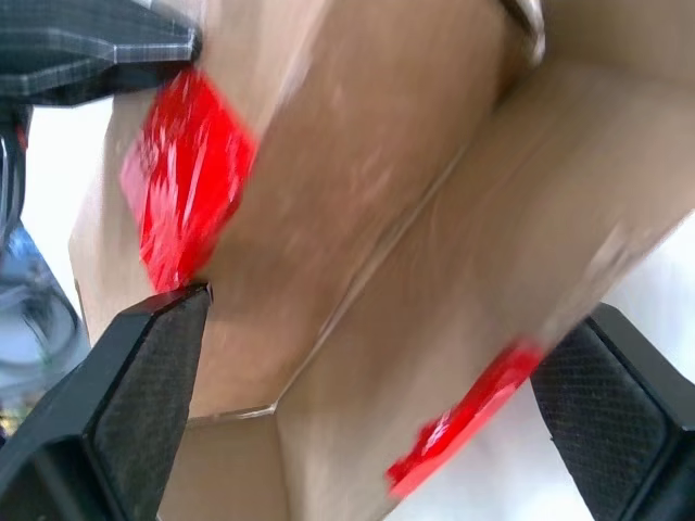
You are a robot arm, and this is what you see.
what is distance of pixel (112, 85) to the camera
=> 0.106 m
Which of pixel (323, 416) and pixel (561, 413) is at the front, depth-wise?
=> pixel (561, 413)
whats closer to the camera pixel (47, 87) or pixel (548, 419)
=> pixel (548, 419)
